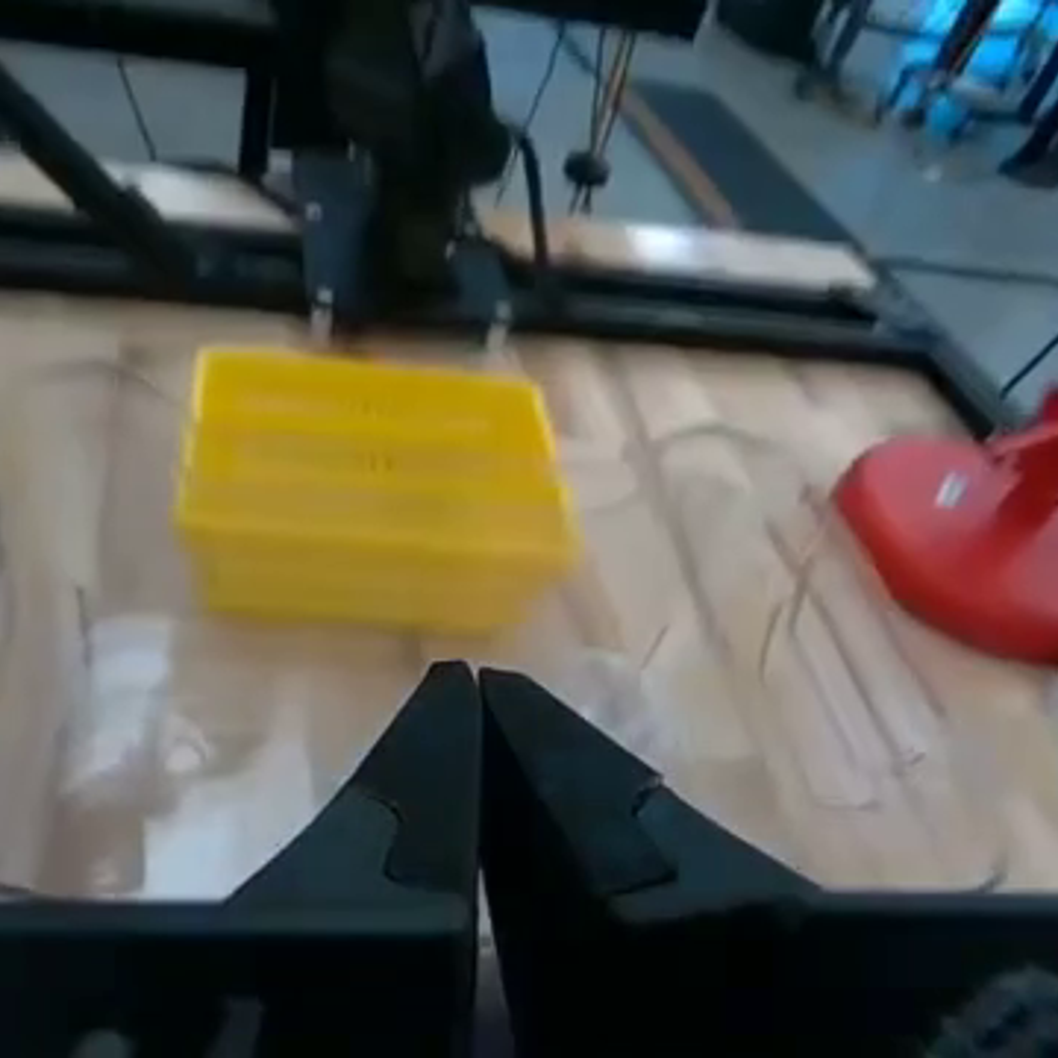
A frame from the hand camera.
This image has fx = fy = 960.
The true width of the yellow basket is 15.0 centimetres.
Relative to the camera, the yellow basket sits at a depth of 40.3 centimetres.
